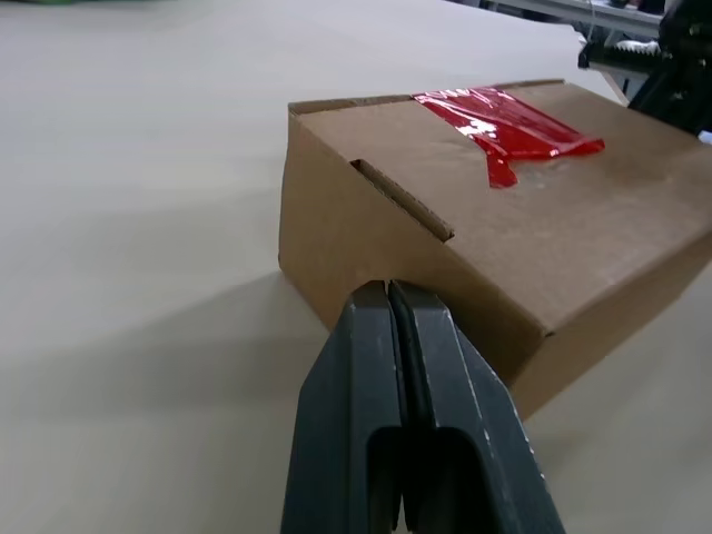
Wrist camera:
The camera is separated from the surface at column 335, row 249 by 12.3 centimetres.
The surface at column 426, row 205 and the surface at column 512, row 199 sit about 2.6 centimetres from each other.
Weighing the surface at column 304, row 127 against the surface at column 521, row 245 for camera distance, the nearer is the surface at column 521, row 245.
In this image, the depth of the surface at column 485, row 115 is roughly 15.0 centimetres.
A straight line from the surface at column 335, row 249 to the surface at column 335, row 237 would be 0.4 centimetres long.
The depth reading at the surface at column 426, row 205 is 10.0 centimetres.
